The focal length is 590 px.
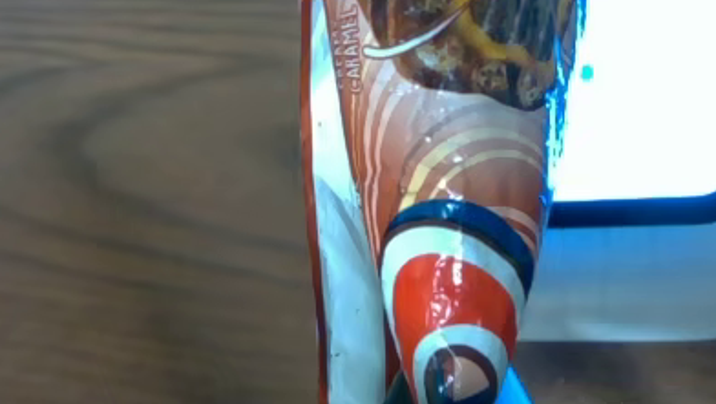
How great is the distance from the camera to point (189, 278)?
0.778ft

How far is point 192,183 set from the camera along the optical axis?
24.9 cm

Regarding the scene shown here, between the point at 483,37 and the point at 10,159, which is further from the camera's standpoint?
the point at 10,159

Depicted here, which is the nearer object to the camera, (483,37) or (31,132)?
(483,37)

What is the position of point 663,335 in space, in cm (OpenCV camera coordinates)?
(9.2, 4.0, 16.8)

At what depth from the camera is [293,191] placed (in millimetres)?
233

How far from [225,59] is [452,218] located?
0.217 meters

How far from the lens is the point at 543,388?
0.184 metres

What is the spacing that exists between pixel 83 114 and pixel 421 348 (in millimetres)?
253

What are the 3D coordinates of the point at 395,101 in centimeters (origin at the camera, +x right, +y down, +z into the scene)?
(0.4, -1.2, 6.8)

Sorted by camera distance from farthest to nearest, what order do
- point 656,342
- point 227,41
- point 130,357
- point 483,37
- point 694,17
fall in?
1. point 227,41
2. point 130,357
3. point 656,342
4. point 694,17
5. point 483,37

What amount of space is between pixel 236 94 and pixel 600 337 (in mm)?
171

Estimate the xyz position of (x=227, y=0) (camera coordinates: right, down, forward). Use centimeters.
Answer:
(-5.7, -8.9, 27.1)

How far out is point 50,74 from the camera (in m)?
0.292

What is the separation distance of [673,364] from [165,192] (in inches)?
7.81

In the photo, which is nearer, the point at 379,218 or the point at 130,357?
the point at 379,218

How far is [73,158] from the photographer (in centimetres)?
27.3

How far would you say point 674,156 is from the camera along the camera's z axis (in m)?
0.118

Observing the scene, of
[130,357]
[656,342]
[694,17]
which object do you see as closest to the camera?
[694,17]

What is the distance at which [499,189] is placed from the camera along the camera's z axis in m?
0.065

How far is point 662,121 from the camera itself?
0.382 feet

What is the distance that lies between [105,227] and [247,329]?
79 millimetres

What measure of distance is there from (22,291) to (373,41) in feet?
0.790
